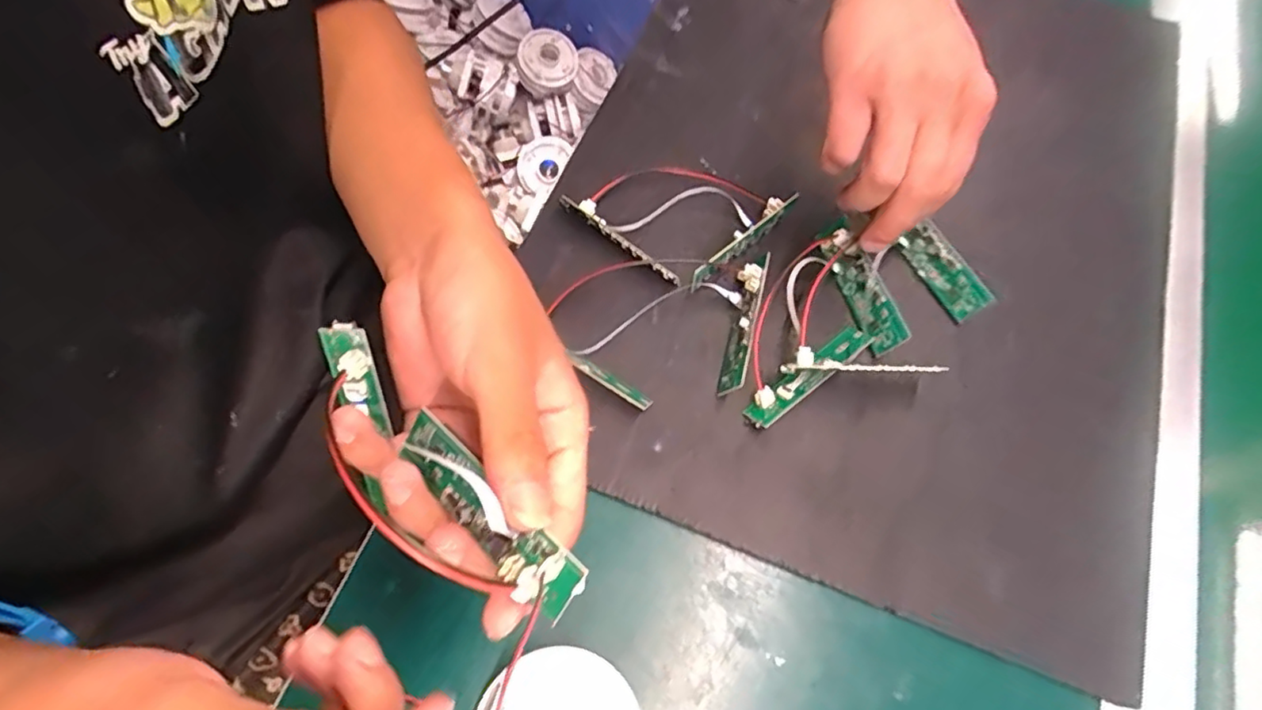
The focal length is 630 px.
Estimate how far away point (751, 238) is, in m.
0.346
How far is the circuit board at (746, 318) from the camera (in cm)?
33.6
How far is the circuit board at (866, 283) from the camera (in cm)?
34.5
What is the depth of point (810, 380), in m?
0.325
